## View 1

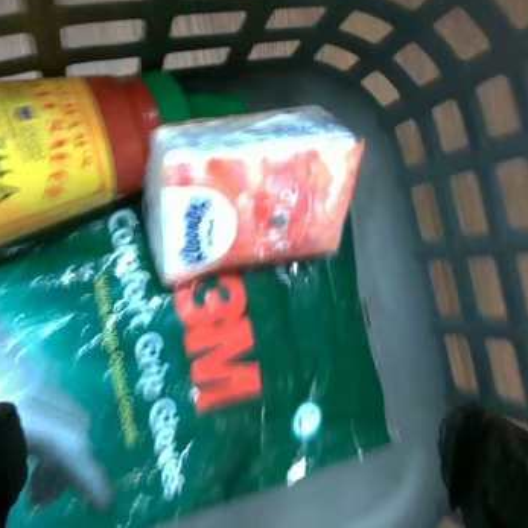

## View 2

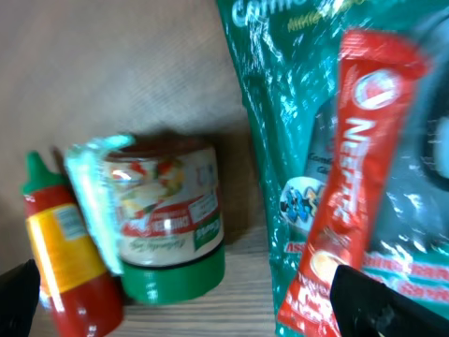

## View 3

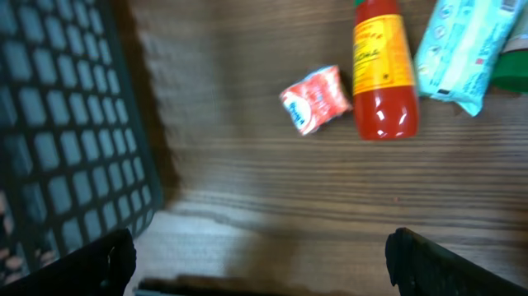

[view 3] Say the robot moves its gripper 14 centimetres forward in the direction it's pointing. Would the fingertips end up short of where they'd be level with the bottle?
yep
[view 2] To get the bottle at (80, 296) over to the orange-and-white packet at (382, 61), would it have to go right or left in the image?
right
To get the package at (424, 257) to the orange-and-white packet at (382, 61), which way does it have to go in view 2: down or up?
up
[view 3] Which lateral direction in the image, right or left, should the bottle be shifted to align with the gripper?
left
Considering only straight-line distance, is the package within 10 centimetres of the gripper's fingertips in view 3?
nope
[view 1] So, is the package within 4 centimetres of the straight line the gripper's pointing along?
yep
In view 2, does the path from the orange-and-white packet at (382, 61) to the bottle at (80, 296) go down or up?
down
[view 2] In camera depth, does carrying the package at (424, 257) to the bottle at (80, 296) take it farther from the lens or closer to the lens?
farther
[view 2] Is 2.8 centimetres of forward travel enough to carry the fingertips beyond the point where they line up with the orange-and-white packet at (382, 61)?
nope
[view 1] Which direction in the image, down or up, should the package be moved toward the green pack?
down
